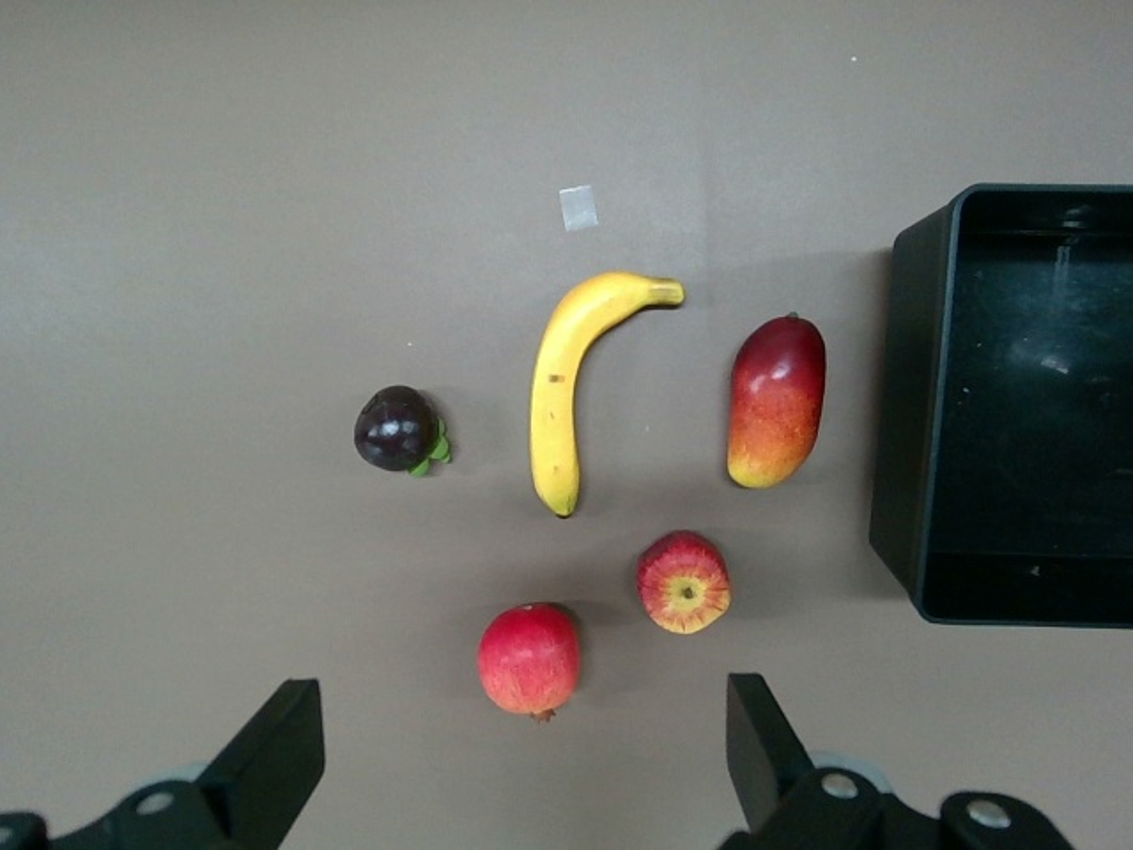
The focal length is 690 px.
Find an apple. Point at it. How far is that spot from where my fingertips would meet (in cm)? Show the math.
Where the fingertips would meet: pixel (528, 692), depth: about 16.4 cm
Apple: pixel (685, 581), depth: about 47.6 cm
Forward = object depth - fingertip depth = 47.6 - 16.4 = 31.2 cm
Right of the fingertips: about 8.9 cm
Down from the fingertips: about 4.1 cm
Distance = sqrt(forward^2 + right^2 + down^2) = sqrt(31.2^2 + 8.9^2 + 4.1^2) = 32.7 cm
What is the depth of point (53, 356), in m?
0.553
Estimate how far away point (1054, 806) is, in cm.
53.5
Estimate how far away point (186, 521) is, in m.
0.565
